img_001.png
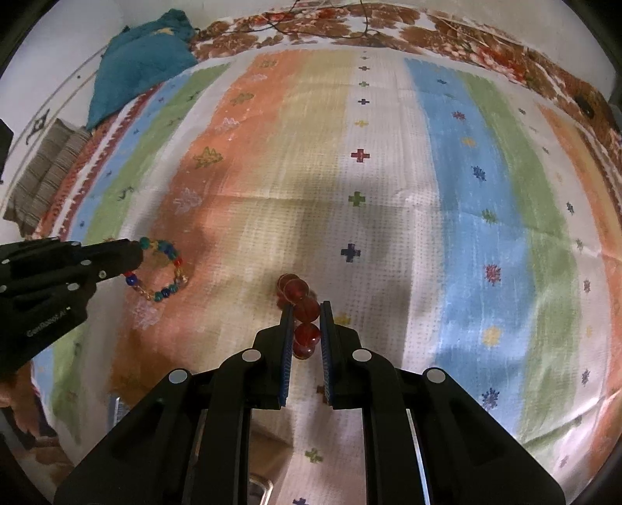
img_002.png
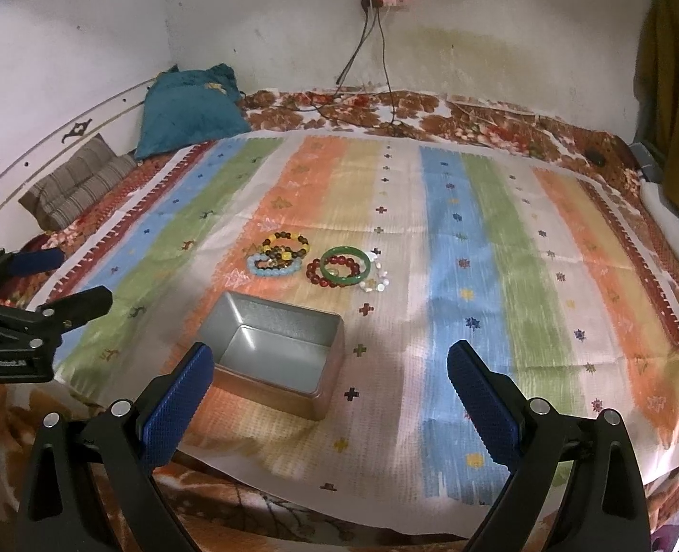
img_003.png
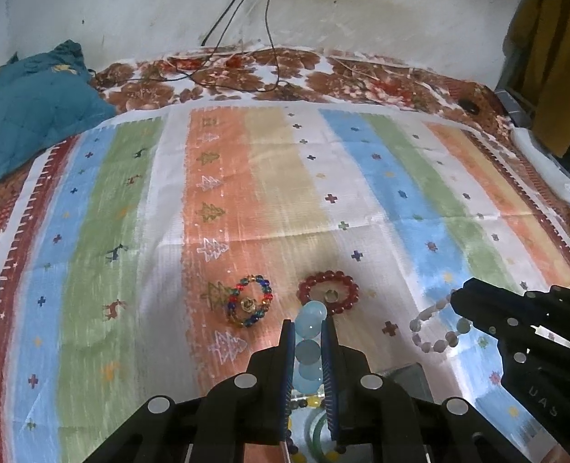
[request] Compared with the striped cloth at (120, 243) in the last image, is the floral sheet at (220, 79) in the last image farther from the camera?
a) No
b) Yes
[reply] b)
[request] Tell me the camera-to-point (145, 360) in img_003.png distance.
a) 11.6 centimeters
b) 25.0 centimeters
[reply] b)
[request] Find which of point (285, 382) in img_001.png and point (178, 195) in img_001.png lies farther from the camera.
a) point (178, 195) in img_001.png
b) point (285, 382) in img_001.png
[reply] a)
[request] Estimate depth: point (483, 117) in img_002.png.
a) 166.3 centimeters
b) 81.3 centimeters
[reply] b)
